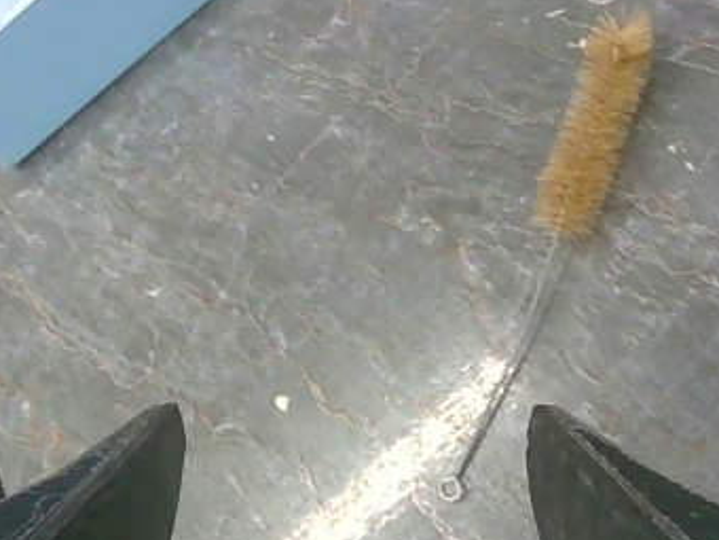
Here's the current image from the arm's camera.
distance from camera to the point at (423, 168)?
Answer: approximately 14.7 inches
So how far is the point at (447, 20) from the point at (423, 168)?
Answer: approximately 3.0 inches
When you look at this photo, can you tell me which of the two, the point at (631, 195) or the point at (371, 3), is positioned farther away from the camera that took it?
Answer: the point at (371, 3)
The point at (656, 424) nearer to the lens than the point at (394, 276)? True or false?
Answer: true
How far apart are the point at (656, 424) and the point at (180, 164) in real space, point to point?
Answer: approximately 10.7 inches
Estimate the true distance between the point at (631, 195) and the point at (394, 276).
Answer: approximately 4.1 inches
